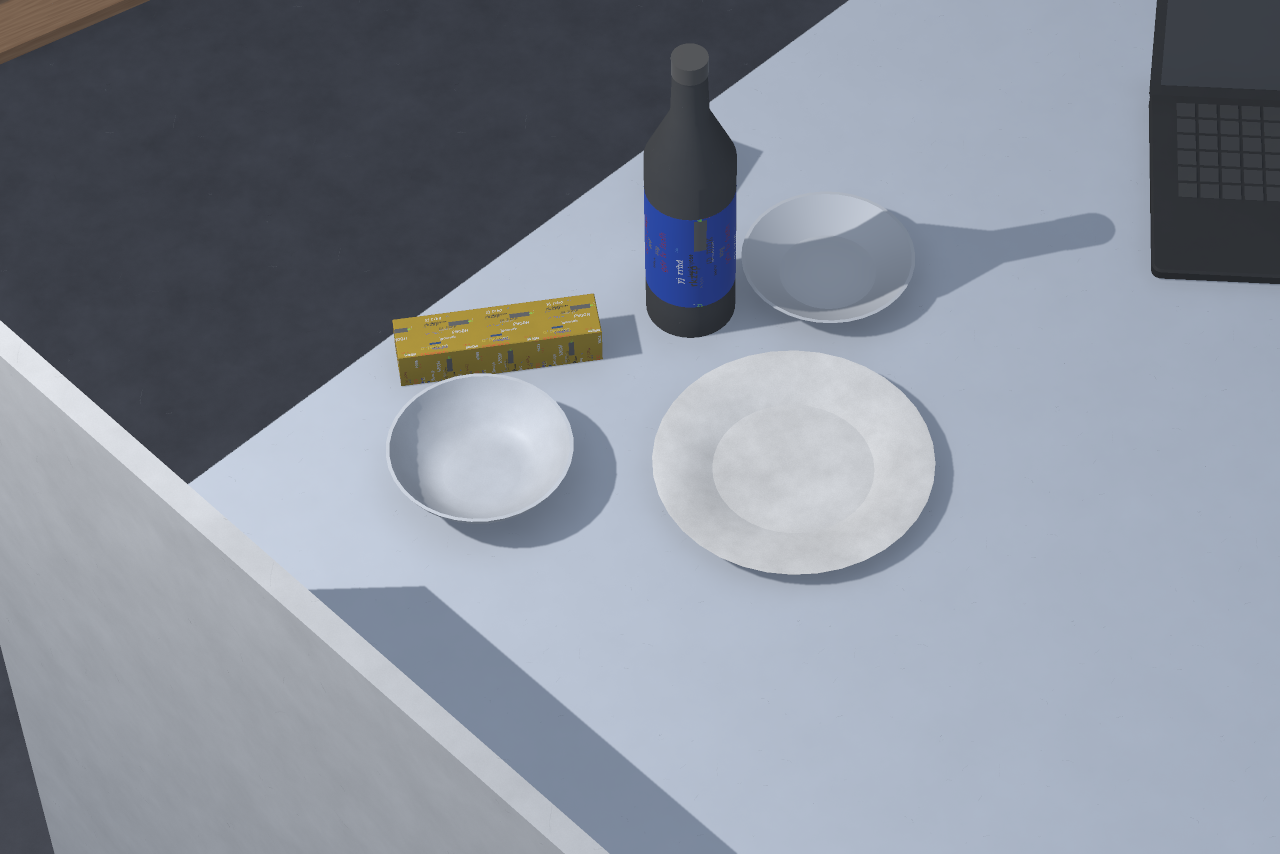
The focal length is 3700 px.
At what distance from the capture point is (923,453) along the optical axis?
3.031 metres

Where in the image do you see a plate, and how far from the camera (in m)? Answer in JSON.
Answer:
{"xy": [828, 257], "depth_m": 3.176}

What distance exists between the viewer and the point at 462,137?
417.9 cm

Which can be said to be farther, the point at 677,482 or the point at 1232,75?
the point at 1232,75

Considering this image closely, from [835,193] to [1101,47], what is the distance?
1.033 ft

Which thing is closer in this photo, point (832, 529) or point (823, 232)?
point (832, 529)

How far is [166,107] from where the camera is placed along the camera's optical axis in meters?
4.214

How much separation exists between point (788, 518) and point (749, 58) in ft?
4.399

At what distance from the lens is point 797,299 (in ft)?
10.326

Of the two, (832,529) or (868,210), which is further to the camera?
(868,210)

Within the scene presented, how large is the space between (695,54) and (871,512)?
1.310 feet

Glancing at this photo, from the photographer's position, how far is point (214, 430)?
392.3 centimetres

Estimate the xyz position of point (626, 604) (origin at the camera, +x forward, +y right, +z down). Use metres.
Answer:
(2.958, -0.011, 0.142)

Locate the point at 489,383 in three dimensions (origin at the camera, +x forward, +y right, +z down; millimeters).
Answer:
(3058, -124, -36)

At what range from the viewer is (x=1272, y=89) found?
326.8 centimetres

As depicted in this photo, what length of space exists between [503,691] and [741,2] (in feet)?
5.181

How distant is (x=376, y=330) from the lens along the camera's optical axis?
400.5 centimetres

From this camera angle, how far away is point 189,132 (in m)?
4.189
